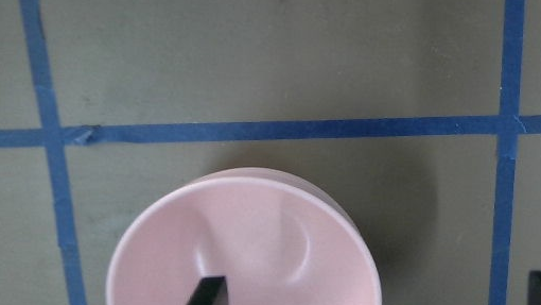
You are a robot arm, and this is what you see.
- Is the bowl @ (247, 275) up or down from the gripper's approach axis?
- Down.
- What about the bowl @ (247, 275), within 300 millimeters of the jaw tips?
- Yes.
